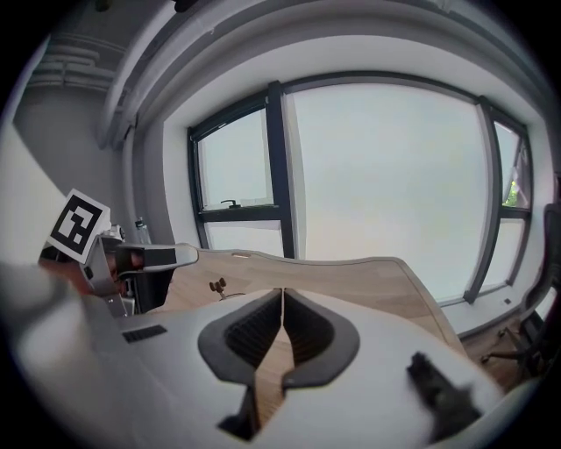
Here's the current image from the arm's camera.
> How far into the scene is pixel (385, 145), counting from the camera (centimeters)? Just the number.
60.2
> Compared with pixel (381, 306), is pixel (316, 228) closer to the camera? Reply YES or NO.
NO
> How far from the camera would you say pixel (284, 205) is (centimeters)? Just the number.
81.2
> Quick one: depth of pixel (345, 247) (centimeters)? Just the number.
83.2
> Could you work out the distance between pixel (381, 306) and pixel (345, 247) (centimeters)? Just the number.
62.2
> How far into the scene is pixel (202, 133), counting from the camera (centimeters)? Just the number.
98.1
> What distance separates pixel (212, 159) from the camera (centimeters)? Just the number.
106.2
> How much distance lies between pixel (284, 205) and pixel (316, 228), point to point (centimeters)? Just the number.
26.8
